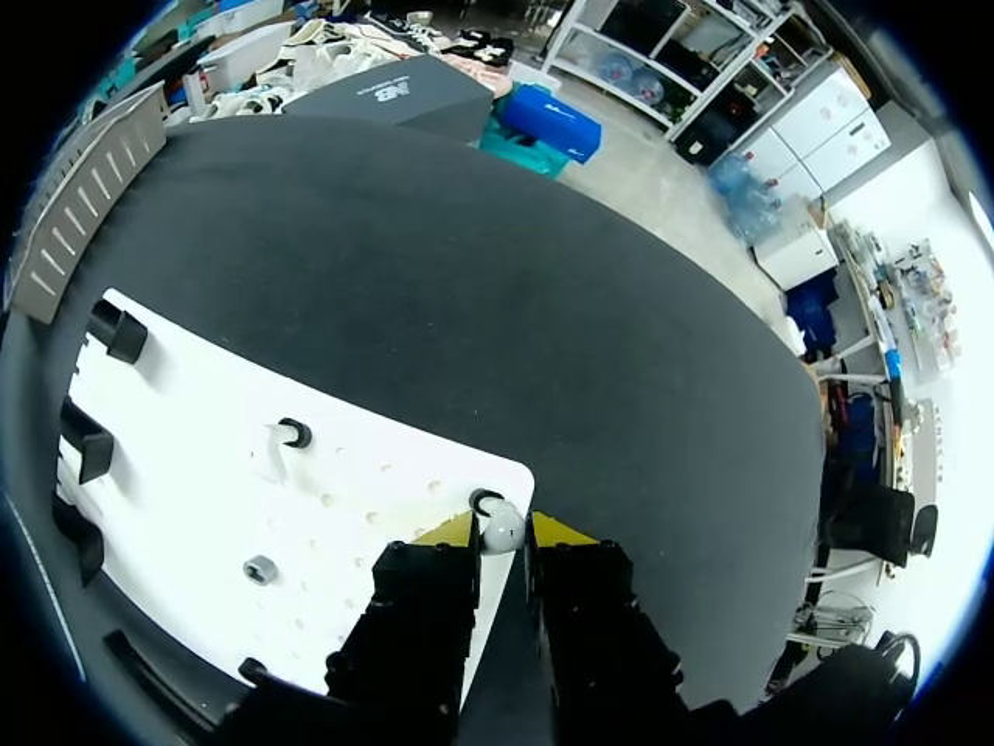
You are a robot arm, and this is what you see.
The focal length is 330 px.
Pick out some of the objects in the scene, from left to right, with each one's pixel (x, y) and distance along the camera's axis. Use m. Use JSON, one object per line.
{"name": "black rubber ring", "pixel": [303, 439], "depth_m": 0.106}
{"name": "blue plastic box", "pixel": [531, 111], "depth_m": 0.745}
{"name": "clear plastic water bottle", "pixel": [732, 171], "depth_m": 1.665}

